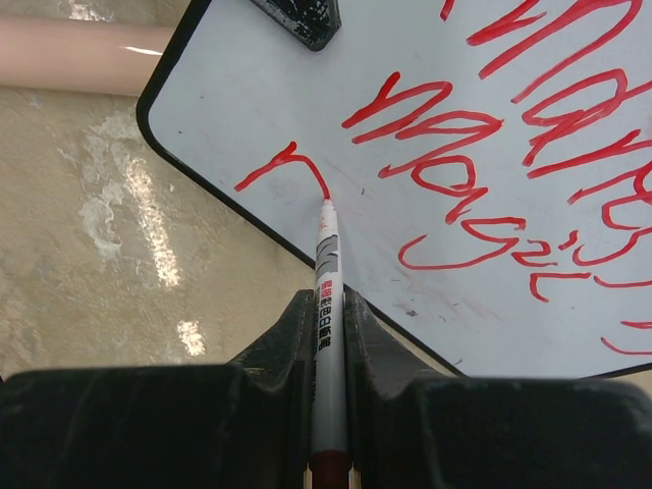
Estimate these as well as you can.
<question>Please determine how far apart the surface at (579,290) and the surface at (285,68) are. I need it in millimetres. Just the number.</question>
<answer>181</answer>
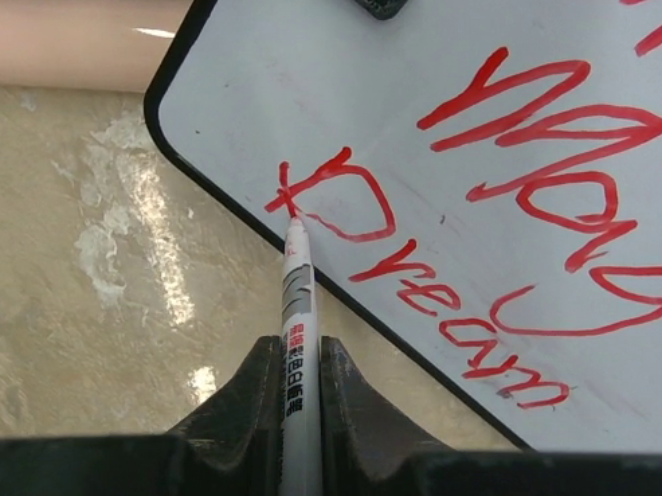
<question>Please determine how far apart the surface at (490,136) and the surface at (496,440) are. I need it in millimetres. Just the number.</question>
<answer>163</answer>
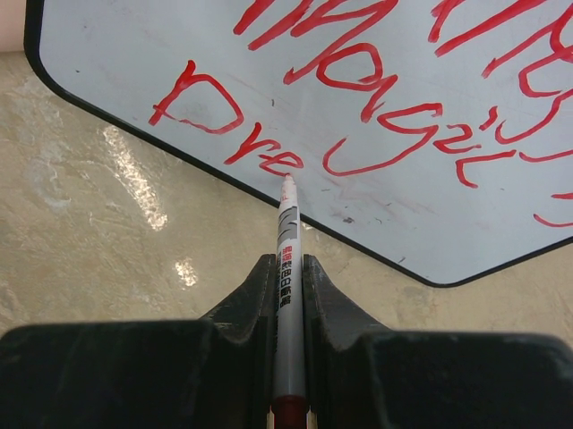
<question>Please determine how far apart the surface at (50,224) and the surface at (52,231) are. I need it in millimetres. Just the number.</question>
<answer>4</answer>
